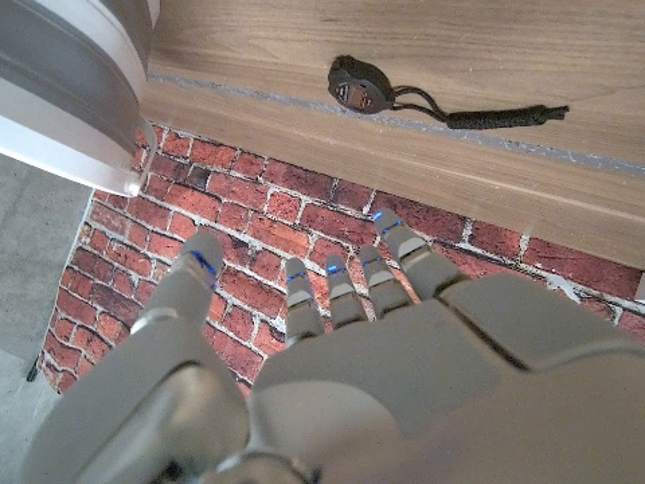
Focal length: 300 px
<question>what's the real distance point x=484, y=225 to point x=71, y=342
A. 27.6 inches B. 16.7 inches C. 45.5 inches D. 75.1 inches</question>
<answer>C. 45.5 inches</answer>
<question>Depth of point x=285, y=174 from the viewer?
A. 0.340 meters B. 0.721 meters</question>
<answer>B. 0.721 meters</answer>
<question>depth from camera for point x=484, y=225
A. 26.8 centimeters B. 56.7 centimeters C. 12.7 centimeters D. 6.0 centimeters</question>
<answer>B. 56.7 centimeters</answer>
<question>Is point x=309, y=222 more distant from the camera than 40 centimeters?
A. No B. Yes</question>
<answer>B. Yes</answer>
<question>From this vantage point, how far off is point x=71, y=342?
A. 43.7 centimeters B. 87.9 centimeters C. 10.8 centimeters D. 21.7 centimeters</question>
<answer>B. 87.9 centimeters</answer>
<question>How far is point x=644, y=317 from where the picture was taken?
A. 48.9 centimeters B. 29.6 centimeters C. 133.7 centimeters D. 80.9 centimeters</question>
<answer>A. 48.9 centimeters</answer>
